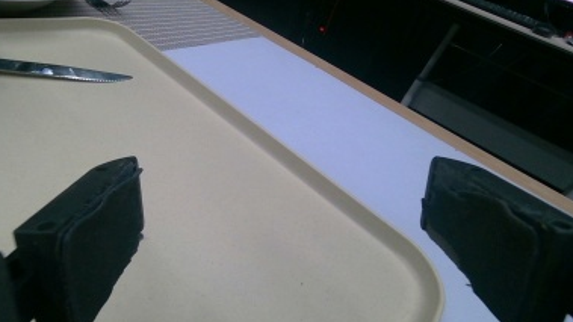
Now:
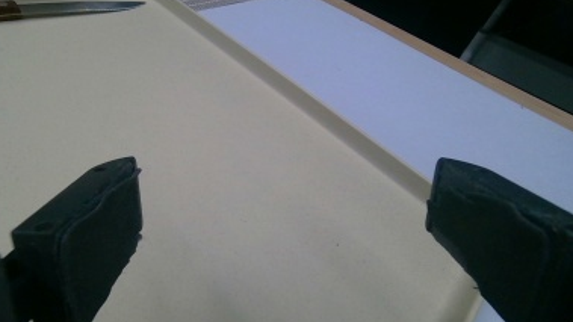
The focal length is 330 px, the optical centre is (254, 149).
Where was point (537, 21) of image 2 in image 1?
[462, 74]
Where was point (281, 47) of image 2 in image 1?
[244, 89]
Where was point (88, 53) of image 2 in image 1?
[49, 88]
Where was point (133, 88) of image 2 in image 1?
[96, 125]
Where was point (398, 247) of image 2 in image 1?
[358, 284]
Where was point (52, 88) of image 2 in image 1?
[7, 123]
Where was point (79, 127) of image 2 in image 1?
[37, 165]
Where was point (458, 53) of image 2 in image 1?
[400, 99]
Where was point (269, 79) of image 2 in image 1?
[233, 120]
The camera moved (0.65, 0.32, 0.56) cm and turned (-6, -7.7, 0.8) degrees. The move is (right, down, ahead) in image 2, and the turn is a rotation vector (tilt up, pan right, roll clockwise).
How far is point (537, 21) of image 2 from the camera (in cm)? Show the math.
In image 1: (462, 74)
Lens distortion: small
Without the rotation = (462, 74) rotated by (6, 7.7, -0.8) degrees = (537, 23)
Disparity in y = 23 - 21 = 2 px, too small to triangulate
Estimated depth ~ 126.2 cm
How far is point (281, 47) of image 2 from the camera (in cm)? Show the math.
In image 1: (244, 89)
Lens distortion: small
Without the rotation = (244, 89) rotated by (6, 7.7, -0.8) degrees = (288, 52)
Disparity in x = 288 - 281 = 7 px, too small to triangulate
Estimated depth ~ 32.1 cm
